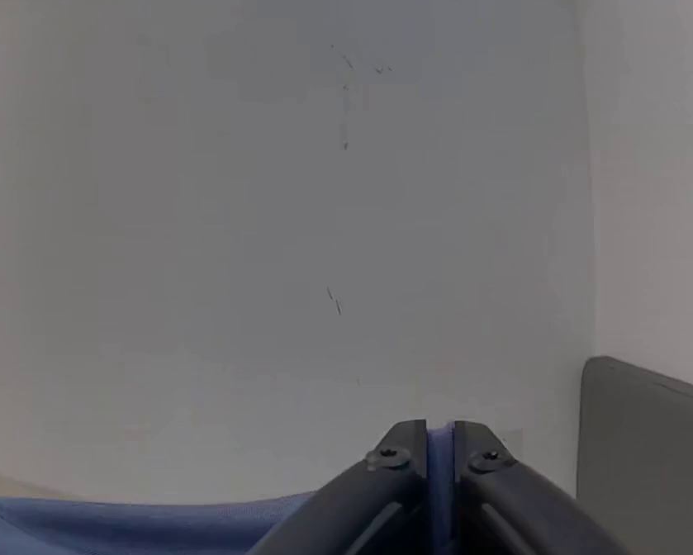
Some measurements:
> Pixel (x=483, y=320) — depth in millimeters? Roughly is fine.
Depth: 1139 mm.
> What's the range from the camera to pixel (x=472, y=310) in millimeters? Roughly is fine.
Maybe 1141 mm.
> Can you tell how far pixel (x=368, y=320) is from the camera in millimeters? Roughly is fine.
The depth is 1160 mm.
> Has pixel (x=605, y=202) got more than 1600 mm of space between it and the camera? (yes/no)
No
> Quick one: depth of pixel (x=540, y=147) in millimeters? Roughly is fine.
About 1125 mm.
> Tell me the distance from the viewpoint to pixel (x=429, y=92). In millimeters, please. Roughly is fine.
Roughly 1149 mm from the viewpoint.
> Can you measure pixel (x=472, y=310) to pixel (x=200, y=156) in millimeters? Roughly is fine.
Roughly 812 mm.
> How far back from the lens is pixel (x=200, y=156) in millimeters? Roughly is fine.
Roughly 1190 mm from the viewpoint.
